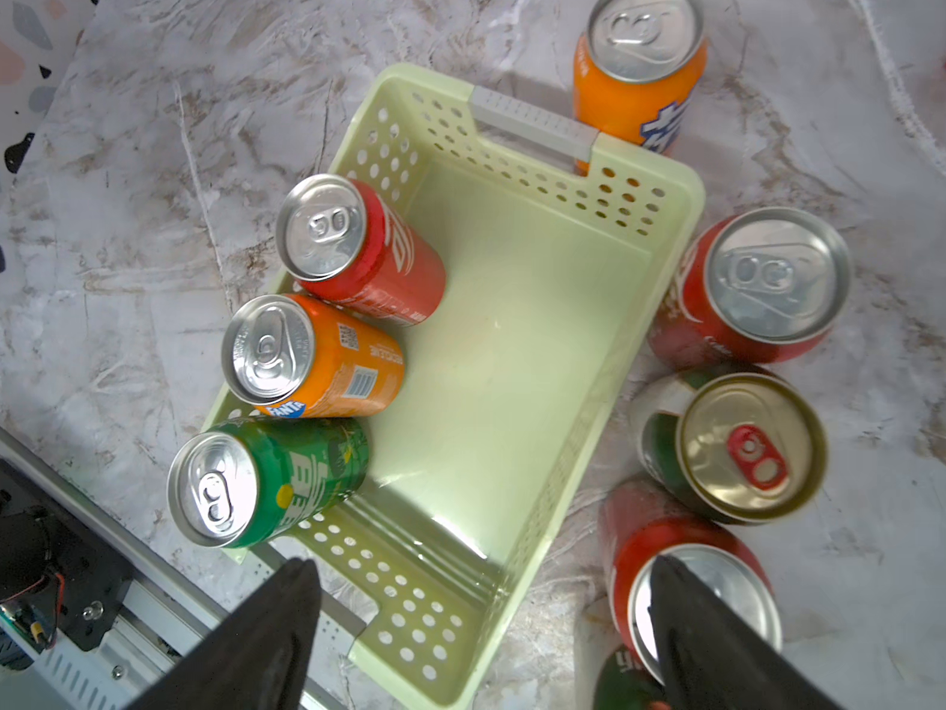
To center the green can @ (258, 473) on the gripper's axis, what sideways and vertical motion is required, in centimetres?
11.4 to the left / 5.5 down

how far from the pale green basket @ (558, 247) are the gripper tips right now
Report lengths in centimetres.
24.3

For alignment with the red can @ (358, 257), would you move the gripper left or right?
left

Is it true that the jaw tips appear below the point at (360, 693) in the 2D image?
no

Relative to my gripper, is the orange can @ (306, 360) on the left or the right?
left

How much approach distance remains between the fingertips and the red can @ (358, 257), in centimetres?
14.0

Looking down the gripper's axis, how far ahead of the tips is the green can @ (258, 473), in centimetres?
9.2

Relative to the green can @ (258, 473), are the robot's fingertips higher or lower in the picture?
lower

